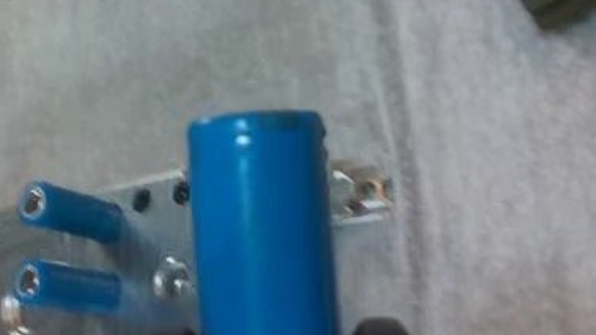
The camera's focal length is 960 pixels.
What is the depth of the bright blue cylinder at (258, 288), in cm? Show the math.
Real span ≈ 1.5 cm
Edge pixels: (196, 293), (334, 283)
Span in pixels = √((334 - 196)² + (293 - 283)²) = 138 px
Distance = focal length × real span / span in pixels = 960 × 1.5 / 138 = 10.4 cm
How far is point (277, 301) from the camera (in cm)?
10.1
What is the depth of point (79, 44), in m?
0.55
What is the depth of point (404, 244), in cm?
40.3
